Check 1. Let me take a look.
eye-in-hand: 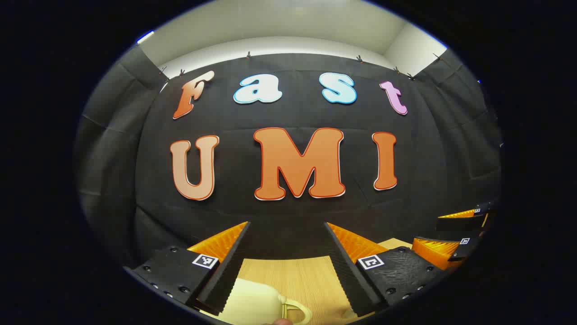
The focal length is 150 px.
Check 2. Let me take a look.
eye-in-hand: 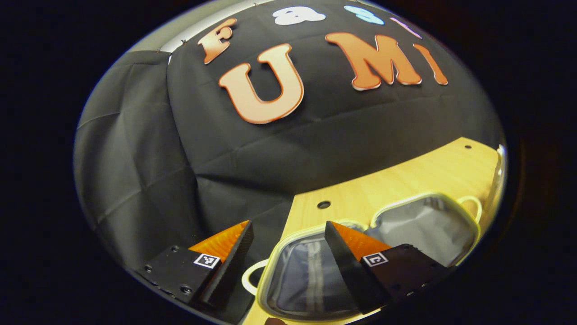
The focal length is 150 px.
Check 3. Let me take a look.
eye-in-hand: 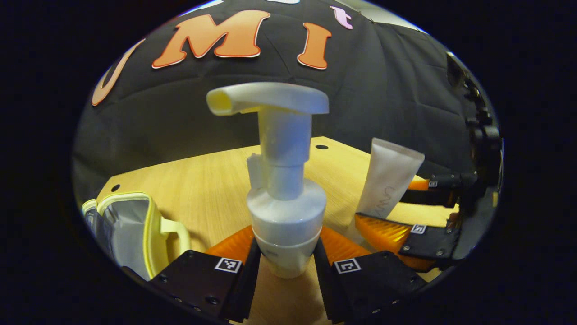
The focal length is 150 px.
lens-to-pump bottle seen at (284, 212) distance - 7.4 cm
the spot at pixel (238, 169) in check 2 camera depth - 63.5 cm
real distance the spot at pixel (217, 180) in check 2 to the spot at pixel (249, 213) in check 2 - 25.6 cm
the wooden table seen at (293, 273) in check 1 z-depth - 48.6 cm
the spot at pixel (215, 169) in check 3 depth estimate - 44.1 cm
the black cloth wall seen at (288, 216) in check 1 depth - 60.0 cm
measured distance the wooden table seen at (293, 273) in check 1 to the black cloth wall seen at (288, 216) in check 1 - 32.4 cm
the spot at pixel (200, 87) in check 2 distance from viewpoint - 48.1 cm
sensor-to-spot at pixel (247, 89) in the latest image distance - 4.7 cm
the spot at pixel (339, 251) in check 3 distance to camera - 8.3 cm
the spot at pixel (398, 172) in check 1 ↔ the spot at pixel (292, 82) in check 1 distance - 77.2 cm
